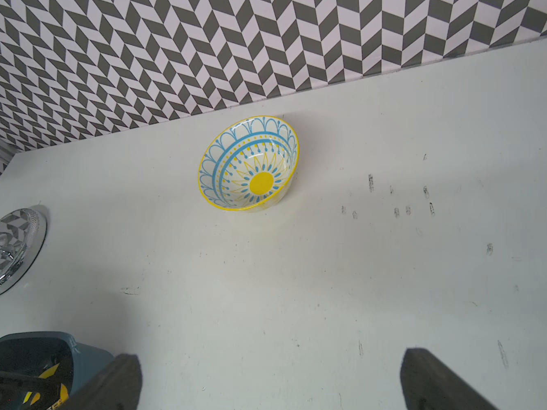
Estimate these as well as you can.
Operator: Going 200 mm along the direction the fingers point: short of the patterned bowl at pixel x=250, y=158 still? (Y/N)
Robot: Y.
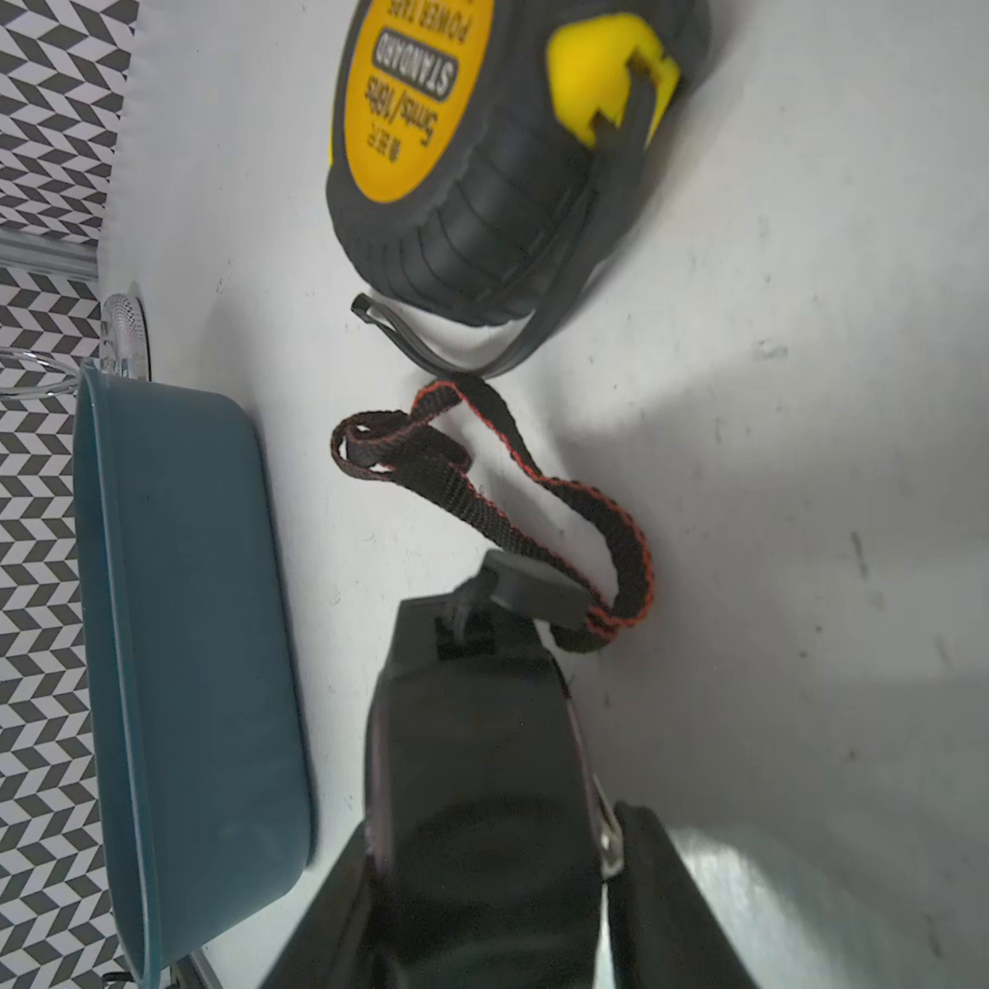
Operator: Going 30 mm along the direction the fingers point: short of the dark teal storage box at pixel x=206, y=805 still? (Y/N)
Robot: Y.
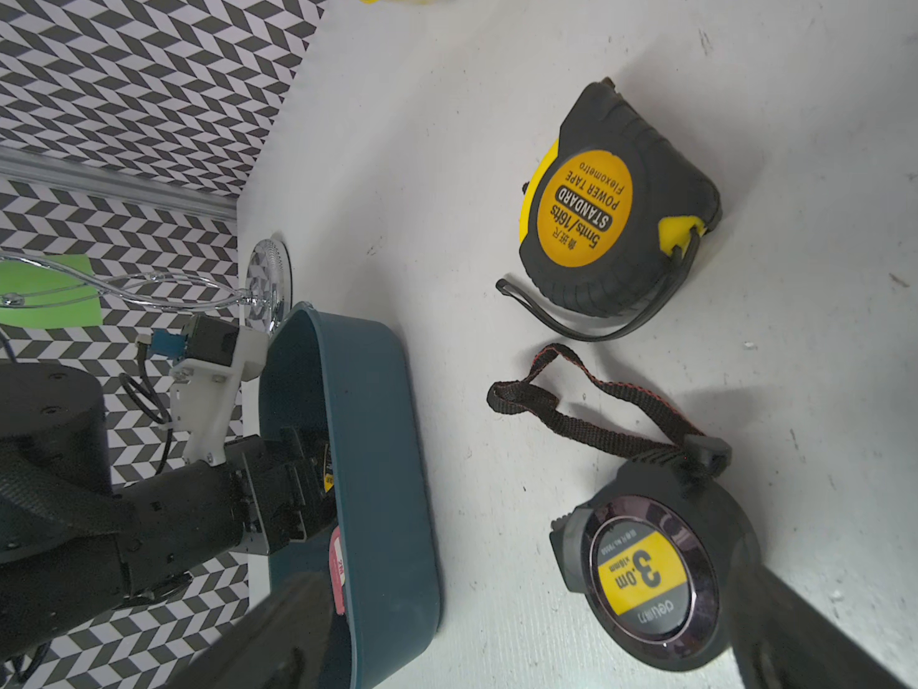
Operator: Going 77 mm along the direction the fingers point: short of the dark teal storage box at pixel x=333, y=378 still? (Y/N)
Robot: Y.
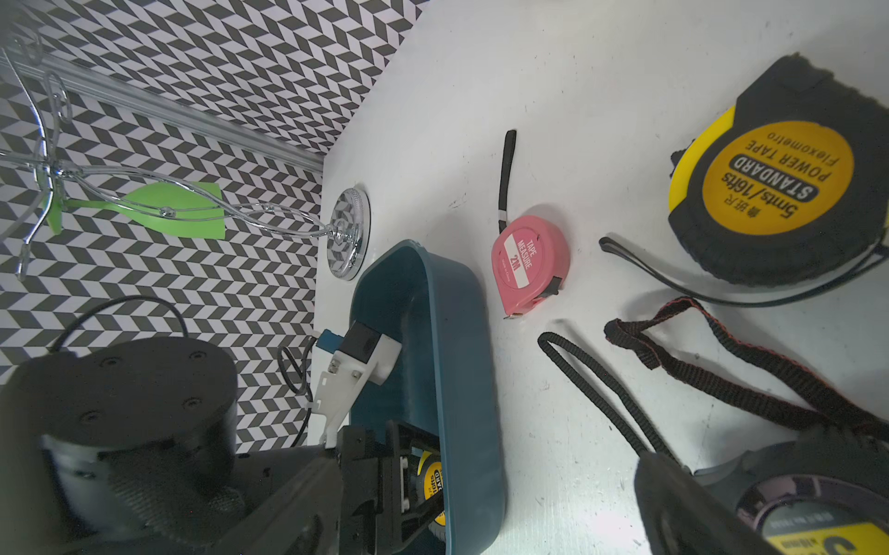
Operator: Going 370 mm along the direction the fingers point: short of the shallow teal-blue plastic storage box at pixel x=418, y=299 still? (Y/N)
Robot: N.
